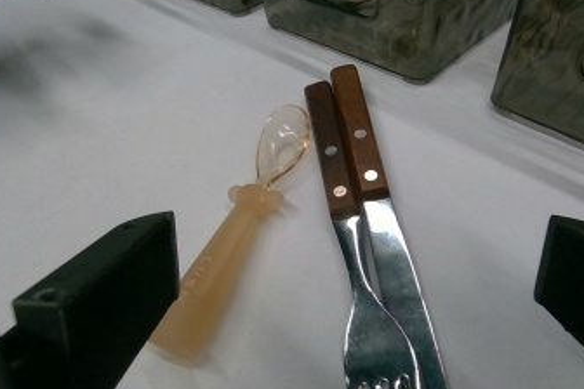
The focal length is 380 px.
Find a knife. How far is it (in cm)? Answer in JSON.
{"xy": [404, 303], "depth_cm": 13.7}
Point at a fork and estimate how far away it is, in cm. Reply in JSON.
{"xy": [381, 362], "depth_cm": 12.4}
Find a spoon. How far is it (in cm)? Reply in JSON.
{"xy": [181, 336], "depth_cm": 12.7}
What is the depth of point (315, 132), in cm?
19.3
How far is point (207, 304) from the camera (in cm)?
13.5
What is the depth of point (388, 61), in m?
0.227
